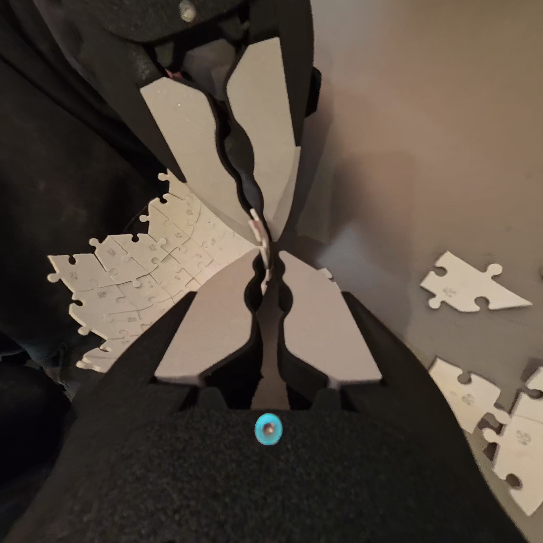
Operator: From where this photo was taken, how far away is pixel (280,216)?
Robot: Roughly 13.2 centimeters.
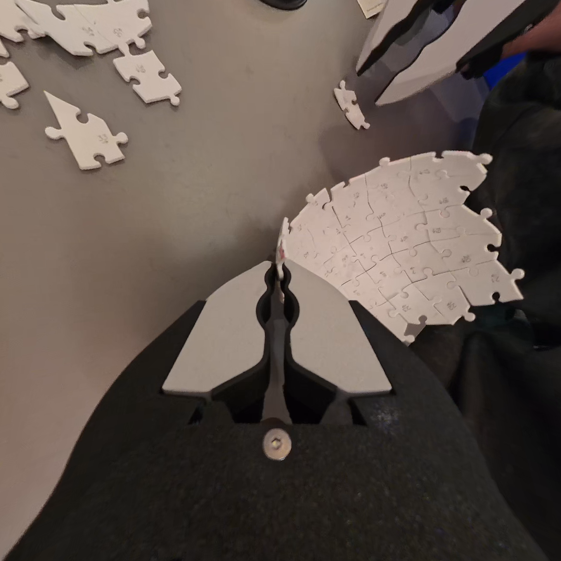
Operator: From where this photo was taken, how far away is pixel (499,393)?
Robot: Roughly 26.4 centimeters.
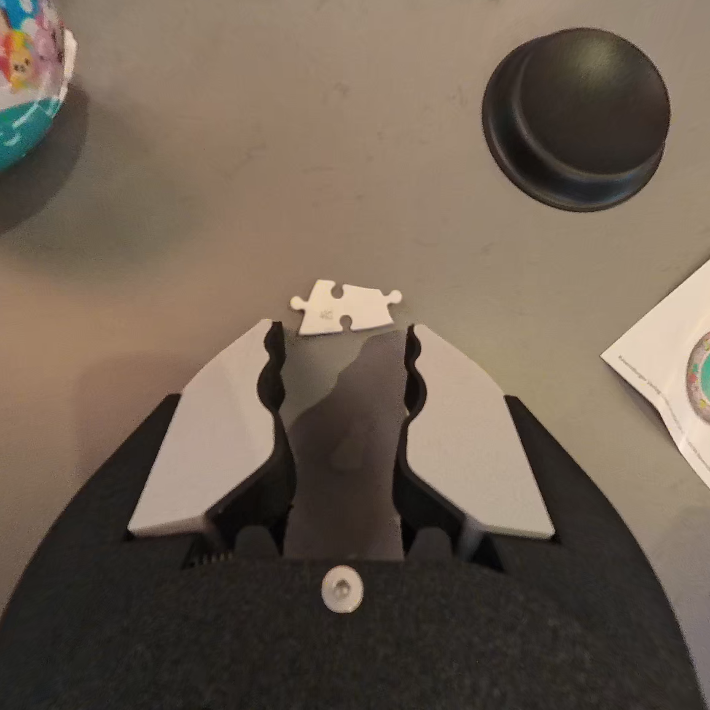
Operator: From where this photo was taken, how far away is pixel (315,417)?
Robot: Roughly 14.4 centimeters.
